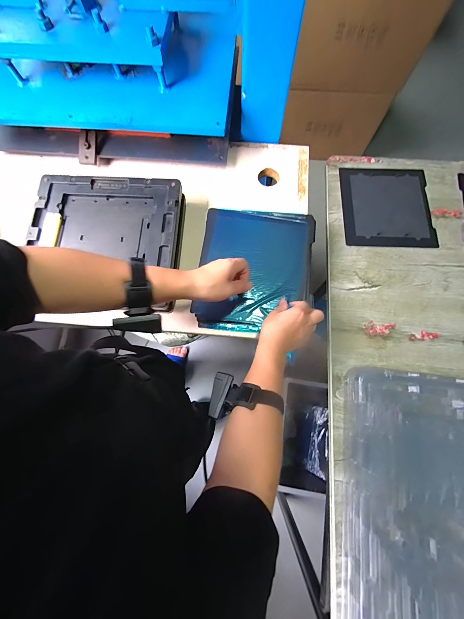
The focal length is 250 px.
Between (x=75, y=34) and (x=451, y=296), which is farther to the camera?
(x=451, y=296)

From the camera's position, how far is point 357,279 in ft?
1.952

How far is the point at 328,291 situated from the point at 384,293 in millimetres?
135

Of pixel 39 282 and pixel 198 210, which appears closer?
pixel 39 282

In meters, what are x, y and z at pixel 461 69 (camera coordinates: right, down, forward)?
(0.983, -1.028, 1.062)

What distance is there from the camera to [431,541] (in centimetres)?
39.4

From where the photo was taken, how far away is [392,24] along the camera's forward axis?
91.5cm

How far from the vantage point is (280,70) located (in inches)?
19.01

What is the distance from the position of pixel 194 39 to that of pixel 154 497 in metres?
0.908

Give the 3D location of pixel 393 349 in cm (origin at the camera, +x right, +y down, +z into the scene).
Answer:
(35.9, 8.8, 55.2)

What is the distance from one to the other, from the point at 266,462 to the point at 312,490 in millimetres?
795

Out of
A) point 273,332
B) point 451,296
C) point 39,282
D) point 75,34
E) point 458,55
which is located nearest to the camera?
point 39,282

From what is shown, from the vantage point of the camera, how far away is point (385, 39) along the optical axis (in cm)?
95.4

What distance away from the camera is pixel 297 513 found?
3.338 ft

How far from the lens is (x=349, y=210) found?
0.646 m

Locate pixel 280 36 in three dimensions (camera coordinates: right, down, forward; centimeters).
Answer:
(8.5, -48.0, 43.5)

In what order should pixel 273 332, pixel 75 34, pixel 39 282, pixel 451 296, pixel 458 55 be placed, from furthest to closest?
pixel 458 55 → pixel 451 296 → pixel 75 34 → pixel 273 332 → pixel 39 282

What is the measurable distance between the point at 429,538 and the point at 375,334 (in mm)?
351

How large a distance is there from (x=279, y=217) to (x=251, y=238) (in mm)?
78

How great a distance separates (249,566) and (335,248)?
0.602 metres

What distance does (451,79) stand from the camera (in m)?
1.096

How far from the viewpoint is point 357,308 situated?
0.577m

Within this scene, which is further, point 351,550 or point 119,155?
point 119,155
